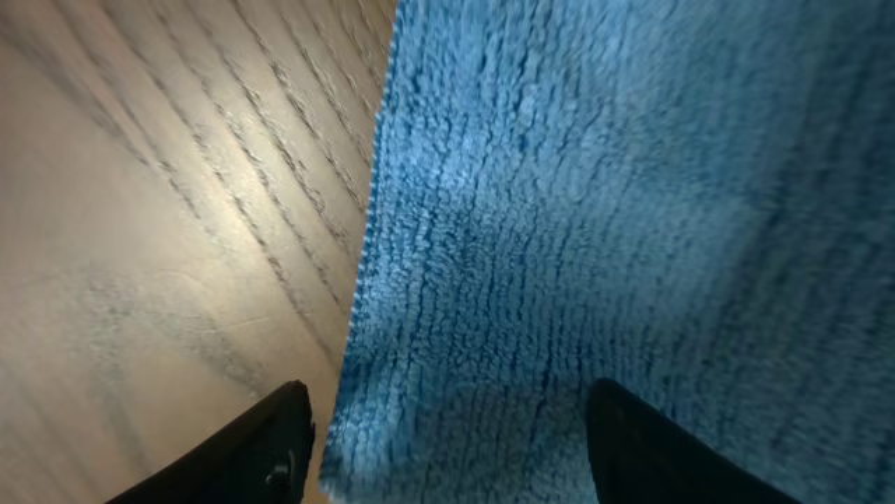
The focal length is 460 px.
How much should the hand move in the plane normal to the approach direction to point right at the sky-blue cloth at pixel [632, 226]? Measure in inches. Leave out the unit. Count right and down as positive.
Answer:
(1.5, -1.5)
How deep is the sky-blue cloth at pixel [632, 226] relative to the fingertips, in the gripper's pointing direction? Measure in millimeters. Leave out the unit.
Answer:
13
